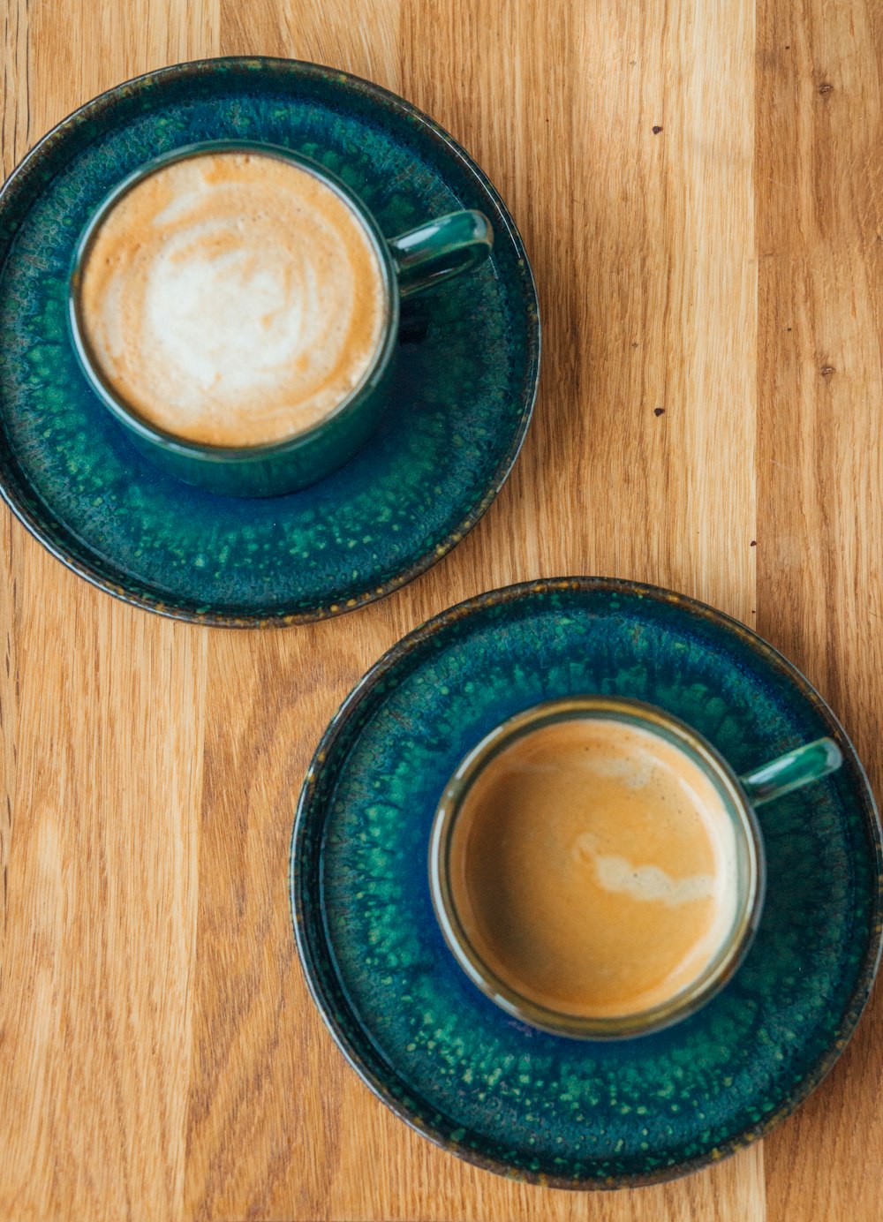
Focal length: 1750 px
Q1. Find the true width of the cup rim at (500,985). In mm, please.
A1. 84 mm.

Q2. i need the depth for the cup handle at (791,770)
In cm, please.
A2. 42.3 cm.

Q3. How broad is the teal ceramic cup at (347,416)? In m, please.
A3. 0.087 m.

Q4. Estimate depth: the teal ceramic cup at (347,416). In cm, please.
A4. 43.3 cm.

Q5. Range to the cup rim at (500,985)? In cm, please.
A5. 42.3 cm.

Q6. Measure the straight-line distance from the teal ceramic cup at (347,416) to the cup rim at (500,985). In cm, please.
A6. 14.4 cm.

